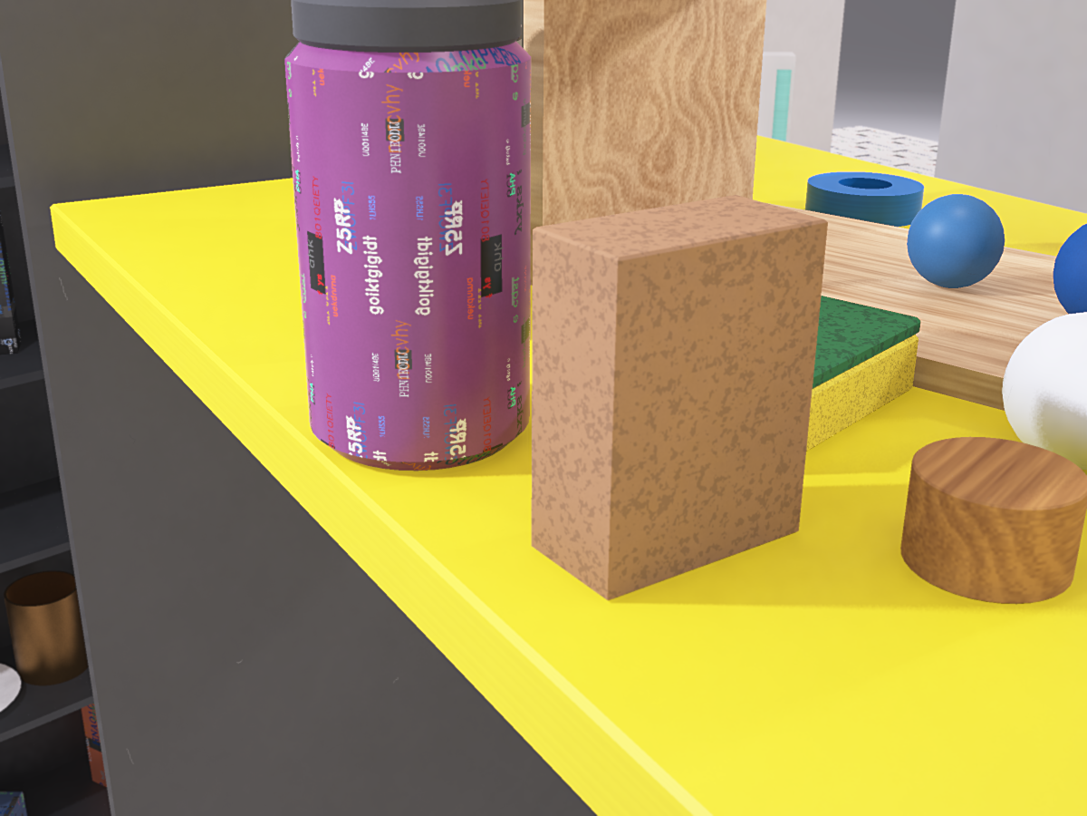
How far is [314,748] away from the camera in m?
1.072

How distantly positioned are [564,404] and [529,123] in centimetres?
11.3

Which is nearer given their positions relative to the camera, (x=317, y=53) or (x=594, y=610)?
(x=594, y=610)

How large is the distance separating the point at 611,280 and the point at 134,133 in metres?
0.607

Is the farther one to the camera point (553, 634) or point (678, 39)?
point (678, 39)

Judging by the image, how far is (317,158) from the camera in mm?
390

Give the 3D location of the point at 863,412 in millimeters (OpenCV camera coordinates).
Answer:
(118, 2, 466)

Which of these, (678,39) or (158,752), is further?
(158,752)

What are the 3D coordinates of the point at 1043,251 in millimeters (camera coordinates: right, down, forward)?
(276, -86, 694)

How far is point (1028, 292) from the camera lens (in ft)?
1.898

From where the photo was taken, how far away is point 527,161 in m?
0.411

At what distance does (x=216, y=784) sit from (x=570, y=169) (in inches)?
25.91

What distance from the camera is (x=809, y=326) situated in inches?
14.11

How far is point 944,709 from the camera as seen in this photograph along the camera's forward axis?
30.3 centimetres

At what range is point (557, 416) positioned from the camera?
34.8 cm

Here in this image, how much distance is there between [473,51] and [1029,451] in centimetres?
20.4

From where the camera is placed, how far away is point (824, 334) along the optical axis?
1.532 feet
